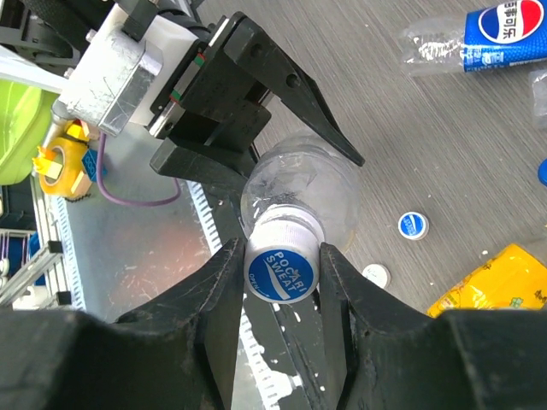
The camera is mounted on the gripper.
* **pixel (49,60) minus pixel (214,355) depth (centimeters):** 19.5
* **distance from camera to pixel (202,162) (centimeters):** 22.8
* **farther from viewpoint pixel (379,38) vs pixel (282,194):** pixel (379,38)
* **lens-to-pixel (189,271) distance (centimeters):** 58.6
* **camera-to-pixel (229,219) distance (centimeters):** 55.3
